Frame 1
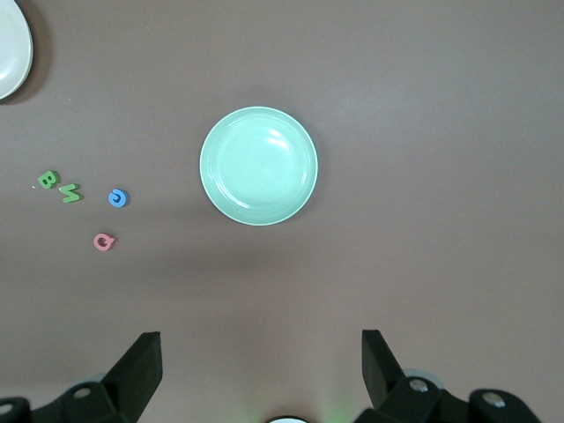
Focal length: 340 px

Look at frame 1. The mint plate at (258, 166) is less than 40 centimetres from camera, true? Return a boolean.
false
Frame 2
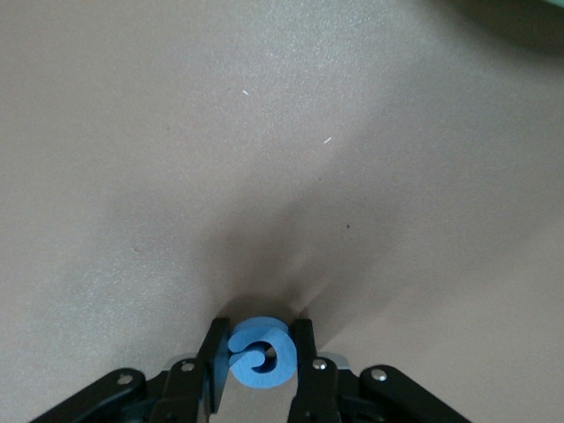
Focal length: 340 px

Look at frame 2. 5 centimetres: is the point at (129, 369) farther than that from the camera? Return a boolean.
true
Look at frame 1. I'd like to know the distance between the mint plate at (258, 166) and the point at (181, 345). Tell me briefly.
The distance is about 38.4 centimetres.
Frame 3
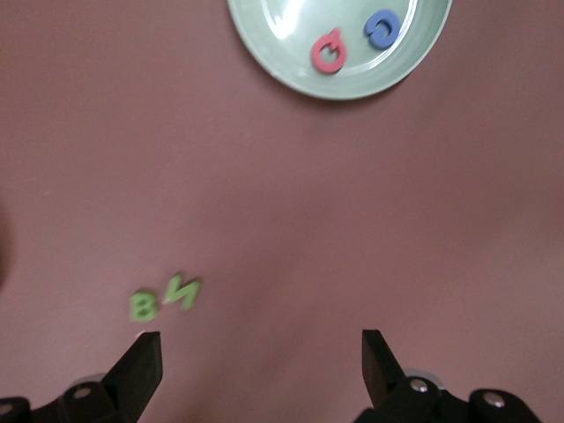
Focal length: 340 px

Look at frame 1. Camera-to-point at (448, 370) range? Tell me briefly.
Maybe 65.0 centimetres.
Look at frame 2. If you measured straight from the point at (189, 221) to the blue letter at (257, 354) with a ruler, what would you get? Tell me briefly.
roughly 6.4 centimetres
